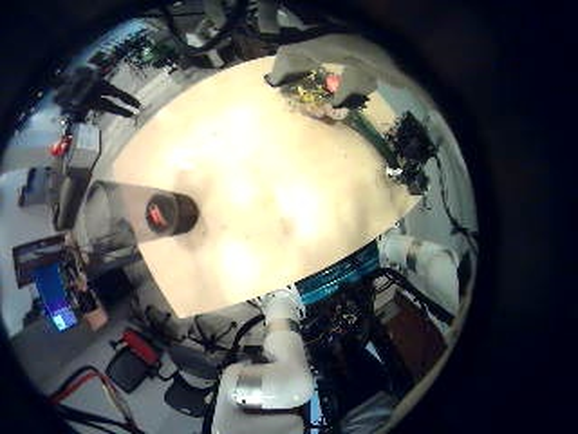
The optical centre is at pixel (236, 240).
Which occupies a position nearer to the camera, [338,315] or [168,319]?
[338,315]

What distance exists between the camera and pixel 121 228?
6.60 inches

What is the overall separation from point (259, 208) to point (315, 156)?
210mm

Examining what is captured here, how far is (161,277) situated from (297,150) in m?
0.595

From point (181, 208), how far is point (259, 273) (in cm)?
26.8

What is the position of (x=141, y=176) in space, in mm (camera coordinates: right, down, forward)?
(-343, -236, 401)

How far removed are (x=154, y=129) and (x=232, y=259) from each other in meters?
0.556

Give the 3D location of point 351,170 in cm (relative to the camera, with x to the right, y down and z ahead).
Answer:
(31.4, -19.0, 26.6)

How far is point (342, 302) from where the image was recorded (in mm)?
384

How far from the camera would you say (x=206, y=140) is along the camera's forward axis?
13.18 inches

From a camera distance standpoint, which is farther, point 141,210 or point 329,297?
point 329,297

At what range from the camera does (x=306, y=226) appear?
1.064ft

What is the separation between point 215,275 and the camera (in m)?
0.402

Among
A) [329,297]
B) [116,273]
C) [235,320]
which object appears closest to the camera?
[329,297]

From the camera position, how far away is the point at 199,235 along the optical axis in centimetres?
39.1

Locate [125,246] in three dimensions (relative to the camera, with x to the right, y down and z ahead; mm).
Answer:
(-198, 11, 201)

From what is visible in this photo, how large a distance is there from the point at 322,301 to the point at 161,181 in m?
0.686

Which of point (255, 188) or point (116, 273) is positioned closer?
point (255, 188)

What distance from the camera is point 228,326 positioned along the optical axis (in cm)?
130.8

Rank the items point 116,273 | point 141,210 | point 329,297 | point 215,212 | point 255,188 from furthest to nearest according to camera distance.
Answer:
1. point 116,273
2. point 329,297
3. point 215,212
4. point 255,188
5. point 141,210

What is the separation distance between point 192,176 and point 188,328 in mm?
1719

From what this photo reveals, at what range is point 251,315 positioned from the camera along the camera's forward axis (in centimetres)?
122.7

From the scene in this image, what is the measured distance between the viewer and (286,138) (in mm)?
291
